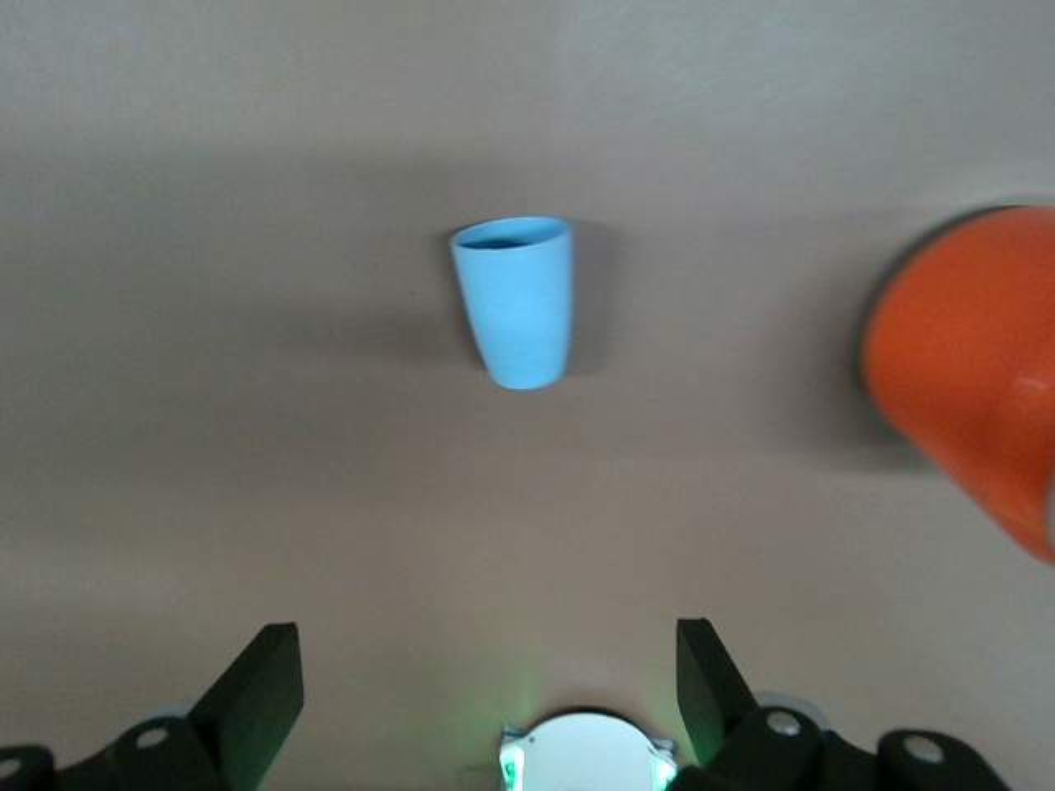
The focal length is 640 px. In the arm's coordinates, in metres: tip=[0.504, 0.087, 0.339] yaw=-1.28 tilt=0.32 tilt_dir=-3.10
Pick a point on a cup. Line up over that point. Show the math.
Cup: at (516, 302)
Spot straight below the gripper: (543, 313)
Offset right in the image ≈ -0.017 m
Offset up in the image ≈ 0.008 m
Image right, in the arm's axes = (cos(yaw), sin(yaw)) = (cos(-1.28), sin(-1.28)) = (0.287, -0.958)
Image up, in the arm's axes = (-sin(yaw), cos(yaw)) = (0.958, 0.287)
Move = offset right · image right + offset up · image up = -0.017 · (0.287, -0.958) + 0.008 · (0.958, 0.287) = (0.003, 0.019) m
New position = tip + move = (0.504, 0.087) + (0.003, 0.019) = (0.507, 0.106) m
Length of the move = √(0.003² + 0.019²) = 0.019 m
Already lined up (within 0.02 m)? 0.019 < 0.02, so yes
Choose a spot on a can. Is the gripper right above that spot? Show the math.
Can: at (973, 371)
Spot straight below the gripper: (543, 313)
Offset right in the image ≈ 0.241 m
Offset up in the image ≈ -0.012 m
Image right, in the arm's axes = (cos(yaw), sin(yaw)) = (cos(-1.28), sin(-1.28)) = (0.287, -0.958)
Image up, in the arm's axes = (-sin(yaw), cos(yaw)) = (0.958, 0.287)
Move = offset right · image right + offset up · image up = 0.241 · (0.287, -0.958) + (-0.012) · (0.958, 0.287) = (0.058, -0.234) m
New position = tip + move = (0.504, 0.087) + (0.058, -0.234) = (0.562, -0.147) m
Length of the move = √(0.058² + (-0.234)²) = 0.241 m
Lined up (within 0.02 m)? 0.241 ≥ 0.02, so no
